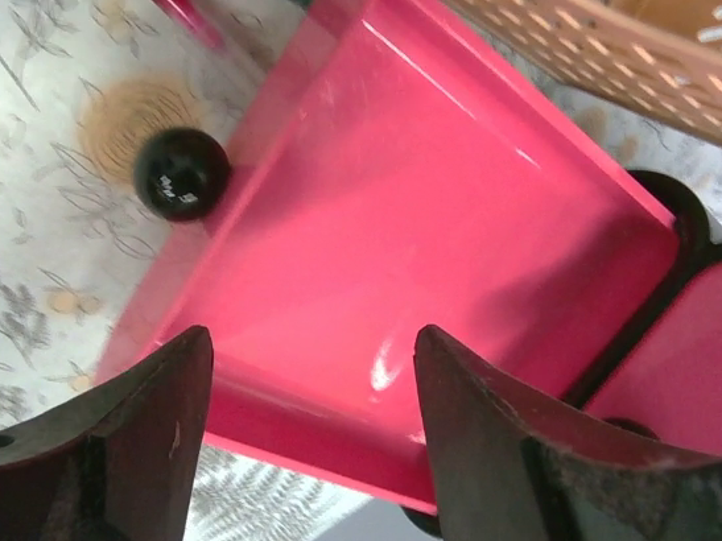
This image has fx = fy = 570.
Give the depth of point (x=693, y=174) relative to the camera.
46.7cm.
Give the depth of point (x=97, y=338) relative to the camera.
24.5cm.
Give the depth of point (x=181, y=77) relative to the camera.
20.3cm.
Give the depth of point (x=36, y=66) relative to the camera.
17.5cm.
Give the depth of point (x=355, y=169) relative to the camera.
21.9cm.
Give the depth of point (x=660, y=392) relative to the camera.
23.8cm.
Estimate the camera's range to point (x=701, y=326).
23.6cm.
